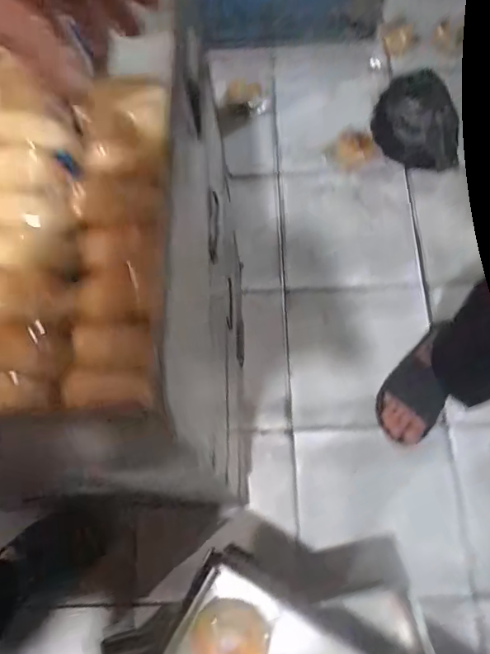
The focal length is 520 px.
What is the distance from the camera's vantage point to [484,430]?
99.6 cm

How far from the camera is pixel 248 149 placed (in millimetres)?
1259

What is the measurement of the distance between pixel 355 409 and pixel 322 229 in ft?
1.43

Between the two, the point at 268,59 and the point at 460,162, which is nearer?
the point at 460,162

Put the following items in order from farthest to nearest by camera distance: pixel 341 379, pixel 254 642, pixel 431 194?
1. pixel 431 194
2. pixel 341 379
3. pixel 254 642

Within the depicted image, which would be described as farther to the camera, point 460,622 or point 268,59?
point 268,59

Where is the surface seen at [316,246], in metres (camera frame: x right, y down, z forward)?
(0.168, -0.189, 1.214)

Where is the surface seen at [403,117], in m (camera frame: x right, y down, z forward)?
(0.351, -0.463, 1.144)

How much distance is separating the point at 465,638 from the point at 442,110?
1022 millimetres

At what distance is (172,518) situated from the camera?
976mm

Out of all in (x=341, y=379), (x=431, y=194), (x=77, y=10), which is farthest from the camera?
(x=431, y=194)

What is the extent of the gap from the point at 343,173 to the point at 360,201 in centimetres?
7.5

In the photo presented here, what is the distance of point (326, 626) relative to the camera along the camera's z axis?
2.226ft

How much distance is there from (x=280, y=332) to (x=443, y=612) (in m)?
0.58

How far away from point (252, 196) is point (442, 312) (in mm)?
496

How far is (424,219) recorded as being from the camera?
45.82 inches

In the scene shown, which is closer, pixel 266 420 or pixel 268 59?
pixel 266 420

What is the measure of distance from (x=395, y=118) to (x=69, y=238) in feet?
3.13

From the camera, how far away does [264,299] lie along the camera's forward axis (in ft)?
3.59

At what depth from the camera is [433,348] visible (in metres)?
1.03

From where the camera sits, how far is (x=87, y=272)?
395 mm

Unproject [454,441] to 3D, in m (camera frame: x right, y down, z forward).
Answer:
(0.410, 0.224, 1.014)

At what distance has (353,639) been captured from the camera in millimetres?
668
